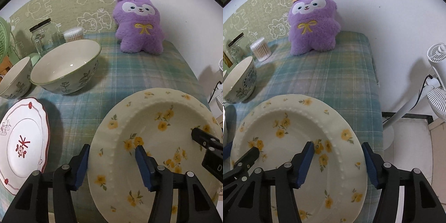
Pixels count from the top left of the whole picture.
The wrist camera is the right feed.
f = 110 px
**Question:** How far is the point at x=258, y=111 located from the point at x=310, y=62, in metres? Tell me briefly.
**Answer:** Measured in 3D, the distance from the point at x=258, y=111 to the point at x=310, y=62 is 0.148 m.

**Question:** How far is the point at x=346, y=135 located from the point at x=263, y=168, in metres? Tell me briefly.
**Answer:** Measured in 3D, the distance from the point at x=346, y=135 to the point at x=263, y=168 is 0.133 m.

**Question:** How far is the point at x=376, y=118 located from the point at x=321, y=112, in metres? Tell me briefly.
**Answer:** Measured in 3D, the distance from the point at x=376, y=118 to the point at x=321, y=112 is 0.079 m.

